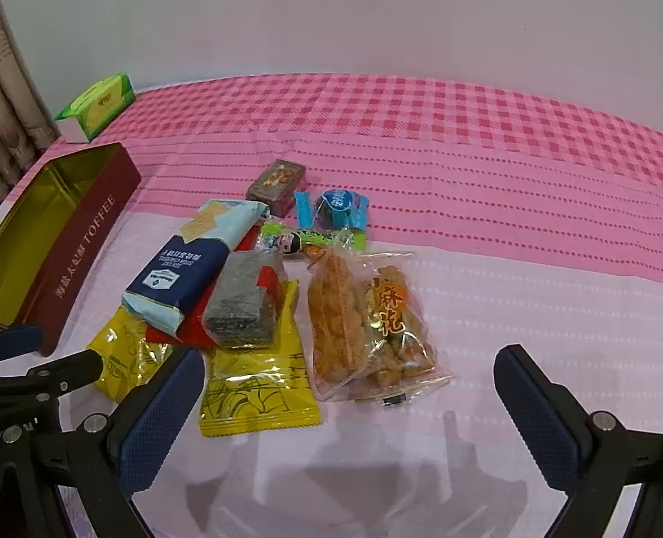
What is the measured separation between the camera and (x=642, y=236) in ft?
0.702

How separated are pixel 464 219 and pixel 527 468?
18.4cm

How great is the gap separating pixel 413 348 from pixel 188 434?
0.147 m

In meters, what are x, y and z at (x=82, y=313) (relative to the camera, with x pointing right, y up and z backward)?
(-0.223, -0.043, -0.250)

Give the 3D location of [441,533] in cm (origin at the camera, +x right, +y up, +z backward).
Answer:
(5.5, -14.1, -13.7)

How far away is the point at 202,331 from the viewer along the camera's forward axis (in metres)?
0.195

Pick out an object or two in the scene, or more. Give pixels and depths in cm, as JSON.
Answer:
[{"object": "open dark-red toffee tin", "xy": [86, 225], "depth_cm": 27.0}, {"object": "blue soda cracker pack", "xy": [181, 270], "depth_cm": 21.2}, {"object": "dark seaweed block", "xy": [244, 310], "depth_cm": 17.4}, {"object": "small brown box", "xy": [277, 183], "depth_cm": 26.9}, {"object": "green tissue box", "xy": [97, 107], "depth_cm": 43.7}]

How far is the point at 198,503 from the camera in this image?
160mm

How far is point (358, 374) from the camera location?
16.3 cm

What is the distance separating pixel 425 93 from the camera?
1.210ft

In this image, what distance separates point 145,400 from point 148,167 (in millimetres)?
364

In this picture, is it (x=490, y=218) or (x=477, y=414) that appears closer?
(x=477, y=414)

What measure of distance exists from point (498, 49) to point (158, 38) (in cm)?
53.2

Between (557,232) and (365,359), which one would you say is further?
(557,232)

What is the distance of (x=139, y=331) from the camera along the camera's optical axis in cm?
21.0

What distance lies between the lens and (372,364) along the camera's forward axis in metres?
0.167

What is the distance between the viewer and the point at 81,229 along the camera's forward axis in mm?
264

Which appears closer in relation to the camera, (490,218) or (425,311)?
(425,311)
